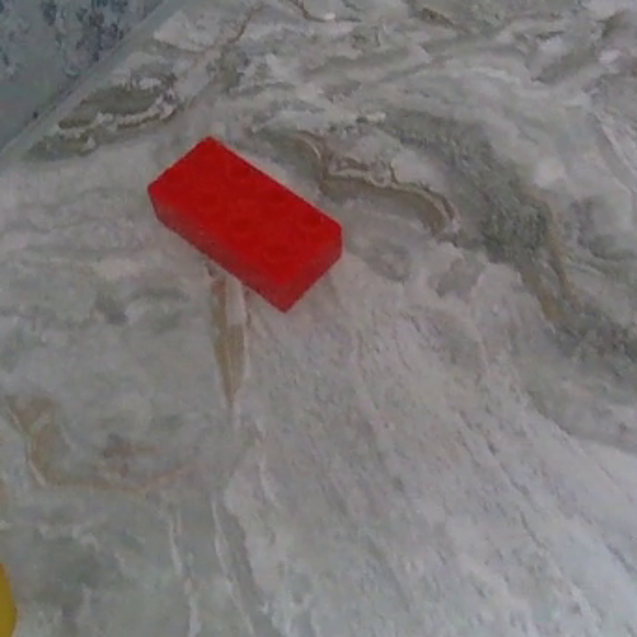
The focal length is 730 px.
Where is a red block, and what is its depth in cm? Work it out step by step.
Location: (241, 220)
Edges: (174, 165), (322, 276)
Span in the image = √((322 - 174)² + (276 - 165)²) = 185 px
Physical span ≈ 6.7 cm
Depth = focal length · physical span / span in the image = 730 · 6.7 / 185 = 26.4 cm
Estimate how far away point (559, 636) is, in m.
0.21
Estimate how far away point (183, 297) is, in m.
0.26
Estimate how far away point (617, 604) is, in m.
0.21
